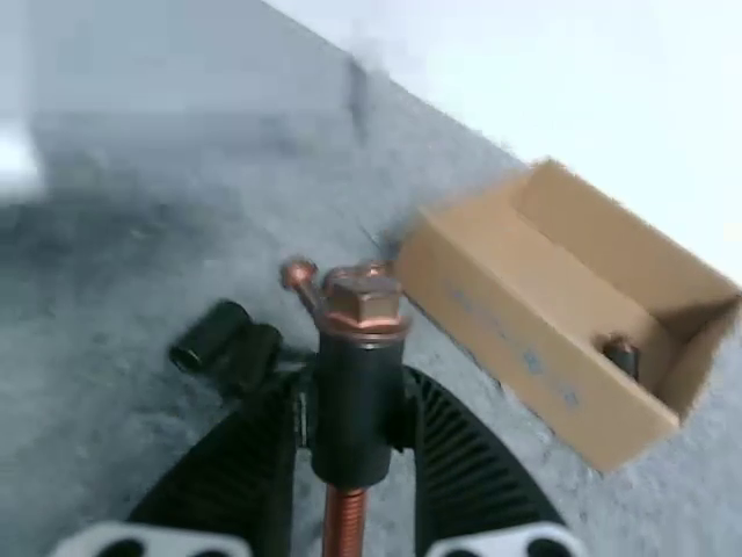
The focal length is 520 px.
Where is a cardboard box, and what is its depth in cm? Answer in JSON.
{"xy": [531, 267], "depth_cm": 35.1}
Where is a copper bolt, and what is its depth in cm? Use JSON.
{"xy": [343, 507], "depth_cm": 11.9}
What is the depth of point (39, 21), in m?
0.399
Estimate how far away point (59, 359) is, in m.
0.210
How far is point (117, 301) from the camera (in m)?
0.238
